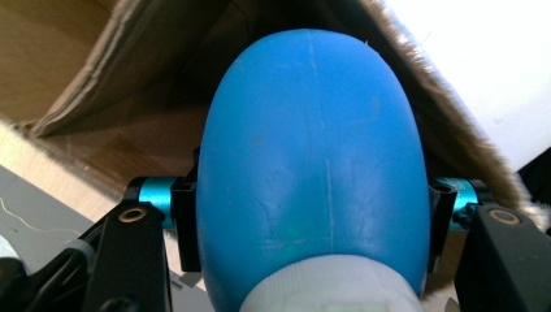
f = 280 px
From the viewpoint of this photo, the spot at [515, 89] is 0.247 m away.
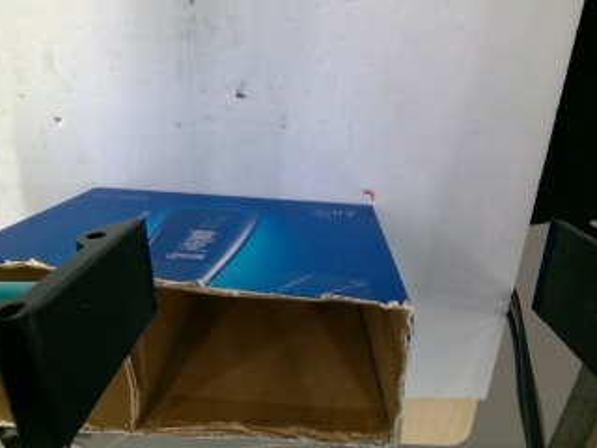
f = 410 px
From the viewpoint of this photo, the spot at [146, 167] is 0.353 m away.
